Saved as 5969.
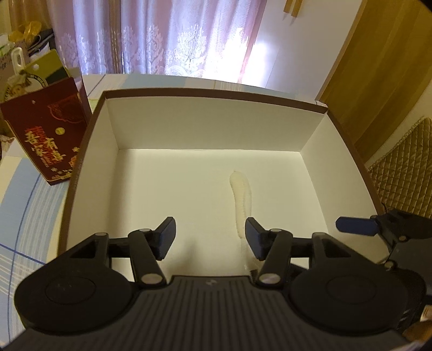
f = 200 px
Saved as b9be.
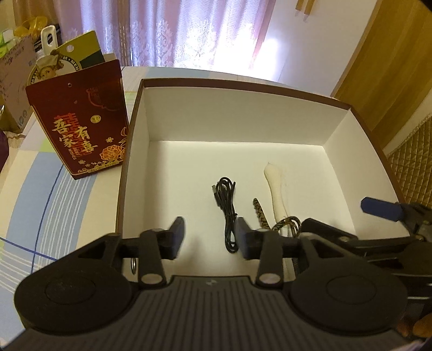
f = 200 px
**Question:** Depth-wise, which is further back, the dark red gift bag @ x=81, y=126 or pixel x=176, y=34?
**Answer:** Pixel x=176, y=34

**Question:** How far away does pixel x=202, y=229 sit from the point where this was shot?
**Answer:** Approx. 9.6 inches

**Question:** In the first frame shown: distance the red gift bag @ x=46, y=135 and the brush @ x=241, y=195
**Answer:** Approx. 10.6 inches

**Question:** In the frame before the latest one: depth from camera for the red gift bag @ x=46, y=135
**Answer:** Approx. 6.8 inches

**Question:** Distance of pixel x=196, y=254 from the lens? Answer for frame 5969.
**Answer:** Approx. 9.3 inches

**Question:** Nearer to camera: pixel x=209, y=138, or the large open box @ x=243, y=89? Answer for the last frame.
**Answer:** The large open box @ x=243, y=89

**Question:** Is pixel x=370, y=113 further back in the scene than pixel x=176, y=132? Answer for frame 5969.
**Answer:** Yes

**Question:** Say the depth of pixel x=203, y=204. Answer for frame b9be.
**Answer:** Approx. 10.3 inches

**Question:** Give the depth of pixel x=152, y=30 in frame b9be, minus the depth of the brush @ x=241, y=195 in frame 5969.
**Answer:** 27.3 inches

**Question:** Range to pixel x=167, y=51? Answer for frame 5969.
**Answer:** Approx. 44.5 inches

